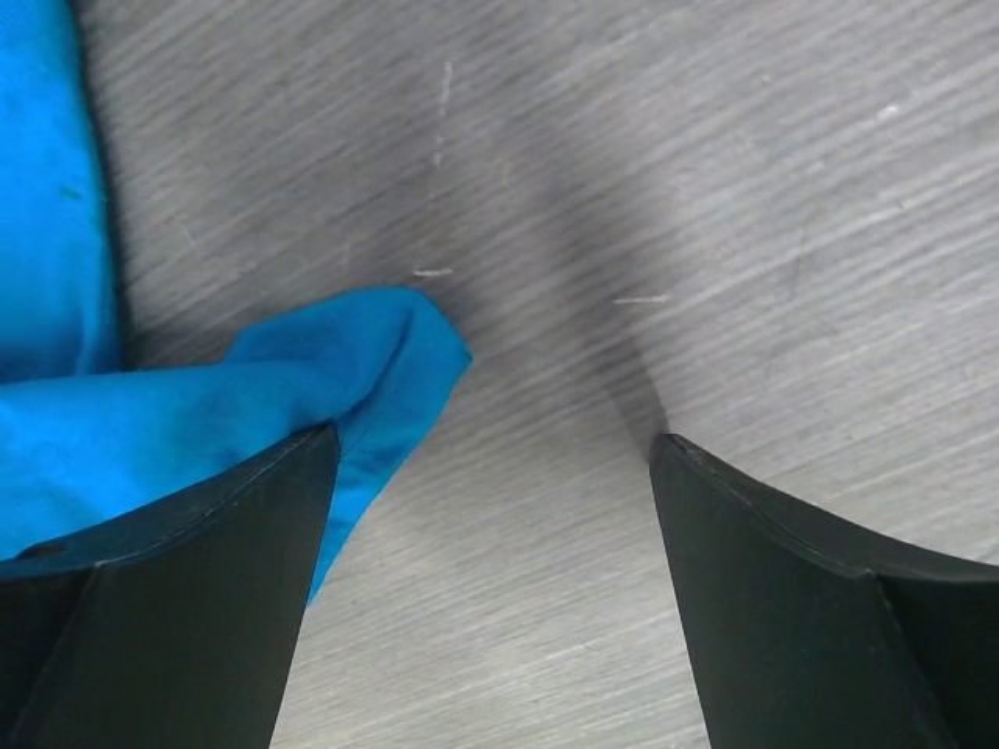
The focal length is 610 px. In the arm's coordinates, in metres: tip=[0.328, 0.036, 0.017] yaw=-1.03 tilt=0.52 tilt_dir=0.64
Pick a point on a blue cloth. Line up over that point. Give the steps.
Blue cloth: at (102, 440)
Spot straight below the gripper: (491, 442)
Offset right in the picture ≈ -0.087 m
Offset up in the picture ≈ 0.006 m
Picture right, in the arm's axes = (cos(yaw), sin(yaw)) = (cos(-1.03), sin(-1.03)) = (0.515, -0.857)
Picture up, in the arm's axes = (-sin(yaw), cos(yaw)) = (0.857, 0.515)
Move = offset right × picture right + offset up × picture up = -0.087 × (0.515, -0.857) + 0.006 × (0.857, 0.515) = (-0.040, 0.078) m
Target = tip + move = (0.328, 0.036) + (-0.040, 0.078) = (0.288, 0.114) m
Distance to move = √((-0.040)² + 0.078²) = 0.088 m
Lined up to begin with (within 0.02 m)? 0.088 ≥ 0.02, so no
